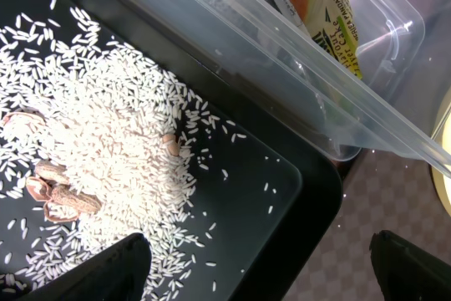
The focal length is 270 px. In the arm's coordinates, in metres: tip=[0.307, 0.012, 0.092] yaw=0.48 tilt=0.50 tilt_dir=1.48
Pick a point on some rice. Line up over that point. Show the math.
Rice: at (98, 159)
Spot straight below the gripper: (216, 193)
Error right in the image ≈ -0.074 m
Error up in the image ≈ 0.025 m
Image right, in the arm's axes = (cos(yaw), sin(yaw)) = (cos(0.48), sin(0.48)) = (0.887, 0.462)
Image up, in the arm's axes = (-sin(yaw), cos(yaw)) = (-0.462, 0.887)
Move = error right × image right + error up × image up = -0.074 × (0.887, 0.462) + 0.025 × (-0.462, 0.887) = (-0.077, -0.012) m
Goal = tip + move = (0.307, 0.012) + (-0.077, -0.012) = (0.230, 0.000) m
Length of the move = √((-0.077)² + (-0.012)²) = 0.078 m
Lined up already (within 0.02 m)? 0.078 ≥ 0.02, so no
